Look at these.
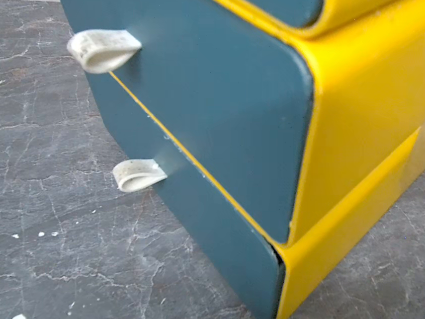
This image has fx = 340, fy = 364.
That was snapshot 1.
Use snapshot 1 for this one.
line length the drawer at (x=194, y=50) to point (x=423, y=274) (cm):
17.9
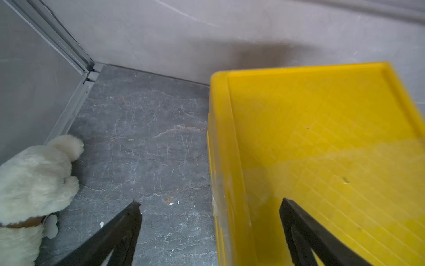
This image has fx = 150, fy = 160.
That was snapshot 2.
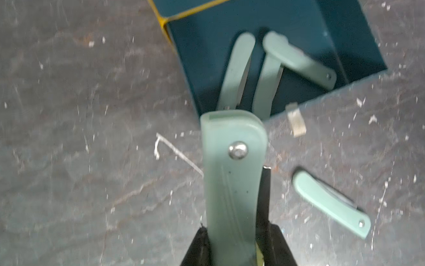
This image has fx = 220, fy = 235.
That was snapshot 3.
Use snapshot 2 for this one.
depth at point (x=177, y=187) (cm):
30.9
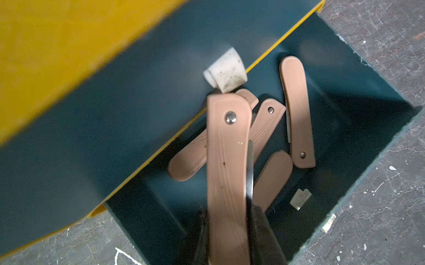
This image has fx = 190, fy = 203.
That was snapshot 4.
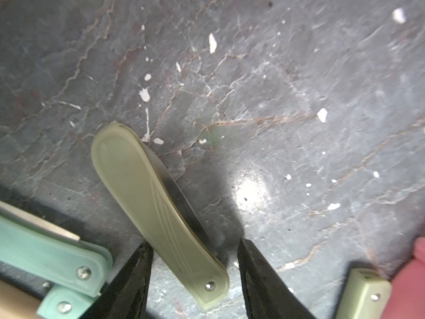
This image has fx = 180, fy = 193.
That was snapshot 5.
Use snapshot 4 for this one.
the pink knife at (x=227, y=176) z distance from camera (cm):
8.0
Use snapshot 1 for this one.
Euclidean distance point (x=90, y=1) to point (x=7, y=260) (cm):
13.8
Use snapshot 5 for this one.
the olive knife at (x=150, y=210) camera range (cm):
8.1
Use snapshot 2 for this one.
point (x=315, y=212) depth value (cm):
10.1
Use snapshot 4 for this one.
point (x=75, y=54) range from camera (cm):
4.7
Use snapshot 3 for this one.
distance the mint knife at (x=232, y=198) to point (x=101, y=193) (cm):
21.3
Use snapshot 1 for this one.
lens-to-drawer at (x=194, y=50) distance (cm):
10.4
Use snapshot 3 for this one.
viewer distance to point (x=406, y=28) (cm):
24.1
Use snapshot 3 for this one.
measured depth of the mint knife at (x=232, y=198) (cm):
8.2
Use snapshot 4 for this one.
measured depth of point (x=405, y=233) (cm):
22.2
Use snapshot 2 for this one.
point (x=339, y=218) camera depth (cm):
10.0
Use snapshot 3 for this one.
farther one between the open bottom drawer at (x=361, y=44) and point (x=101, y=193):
point (x=101, y=193)
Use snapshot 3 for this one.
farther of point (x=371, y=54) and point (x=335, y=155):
point (x=335, y=155)
